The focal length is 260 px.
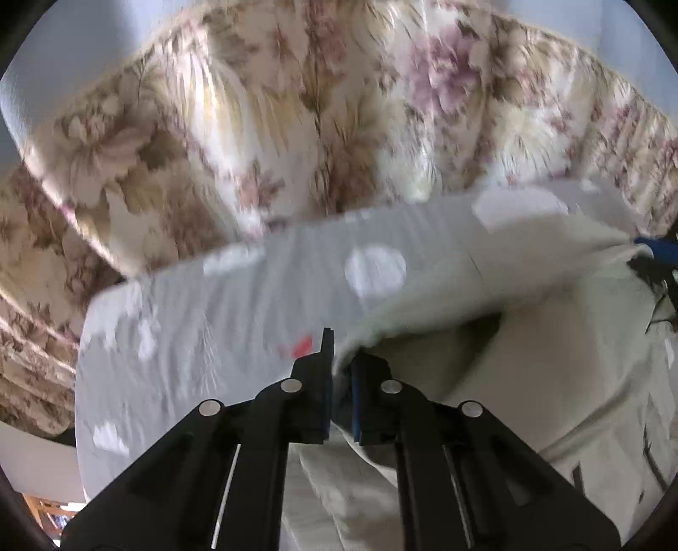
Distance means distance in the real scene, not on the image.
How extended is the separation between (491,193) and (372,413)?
33.0 cm

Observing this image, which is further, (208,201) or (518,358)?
(208,201)

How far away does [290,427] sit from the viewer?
0.065 metres

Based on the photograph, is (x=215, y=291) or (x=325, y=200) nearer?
(x=215, y=291)

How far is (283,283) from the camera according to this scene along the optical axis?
0.250 meters

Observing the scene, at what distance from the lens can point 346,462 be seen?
133 millimetres

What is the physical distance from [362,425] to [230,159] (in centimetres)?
23.4

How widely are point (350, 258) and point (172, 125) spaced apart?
0.860 ft

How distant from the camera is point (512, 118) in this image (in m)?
0.308

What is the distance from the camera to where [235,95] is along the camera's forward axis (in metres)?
0.161

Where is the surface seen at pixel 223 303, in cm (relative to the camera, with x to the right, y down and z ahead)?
(-11.7, 3.2, 24.5)

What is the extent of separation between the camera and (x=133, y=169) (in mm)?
225

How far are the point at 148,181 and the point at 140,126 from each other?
74 millimetres

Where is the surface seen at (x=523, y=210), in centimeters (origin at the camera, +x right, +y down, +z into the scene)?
(23.9, -8.0, 27.3)

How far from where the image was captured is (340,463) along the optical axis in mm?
133

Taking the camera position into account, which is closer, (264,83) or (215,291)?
(264,83)

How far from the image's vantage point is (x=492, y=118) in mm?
326

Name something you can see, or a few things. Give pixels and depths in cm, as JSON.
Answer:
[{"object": "floral curtain", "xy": [331, 106], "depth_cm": 28.3}, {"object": "pale cream-green garment", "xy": [530, 373], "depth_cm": 15.8}]
